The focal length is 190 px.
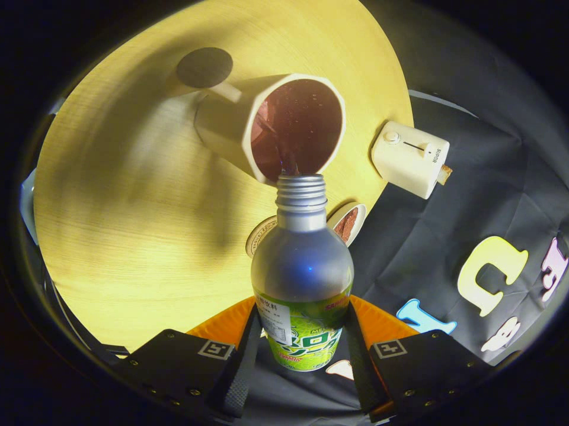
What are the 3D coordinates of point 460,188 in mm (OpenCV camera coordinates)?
(658, -120, 505)

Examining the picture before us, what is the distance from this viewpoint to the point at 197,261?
0.914ft

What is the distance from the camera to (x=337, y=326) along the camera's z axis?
0.347 feet

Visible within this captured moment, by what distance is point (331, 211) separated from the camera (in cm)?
44.3

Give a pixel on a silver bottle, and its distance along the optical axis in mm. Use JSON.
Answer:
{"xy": [301, 261], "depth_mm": 92}

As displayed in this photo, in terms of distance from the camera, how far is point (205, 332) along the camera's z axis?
85mm

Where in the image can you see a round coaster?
(261, 236)

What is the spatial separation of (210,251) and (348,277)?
0.796 ft

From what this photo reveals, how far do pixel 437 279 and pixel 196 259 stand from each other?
0.726 meters

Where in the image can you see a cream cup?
(269, 127)

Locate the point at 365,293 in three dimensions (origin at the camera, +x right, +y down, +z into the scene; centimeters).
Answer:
(29.8, 34.3, 61.9)

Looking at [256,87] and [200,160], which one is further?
[200,160]

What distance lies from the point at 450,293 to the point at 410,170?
1.793ft

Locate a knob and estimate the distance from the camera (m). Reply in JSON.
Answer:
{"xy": [392, 137], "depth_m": 0.347}

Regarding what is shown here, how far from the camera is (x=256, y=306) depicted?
125mm

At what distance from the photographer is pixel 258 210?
0.309 meters

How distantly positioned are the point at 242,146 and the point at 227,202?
0.527 feet

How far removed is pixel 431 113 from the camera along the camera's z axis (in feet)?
1.987

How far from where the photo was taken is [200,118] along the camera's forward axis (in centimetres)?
15.6

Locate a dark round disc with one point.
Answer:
[204, 67]

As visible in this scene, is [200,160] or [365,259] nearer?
[200,160]

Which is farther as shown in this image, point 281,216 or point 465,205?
point 465,205

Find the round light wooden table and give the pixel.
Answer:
(127, 224)
